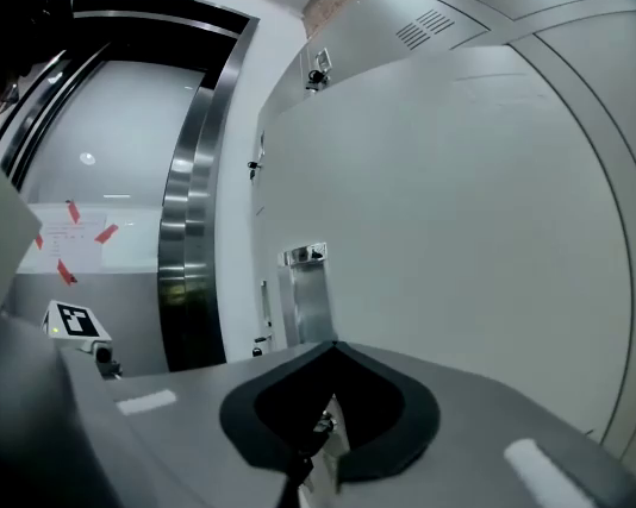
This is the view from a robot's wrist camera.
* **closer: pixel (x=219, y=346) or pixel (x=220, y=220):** pixel (x=219, y=346)
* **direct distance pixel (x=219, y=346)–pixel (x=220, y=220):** 0.333 meters
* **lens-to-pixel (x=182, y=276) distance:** 0.392 meters
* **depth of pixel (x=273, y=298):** 0.379 meters
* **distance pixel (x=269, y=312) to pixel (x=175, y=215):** 0.344 meters
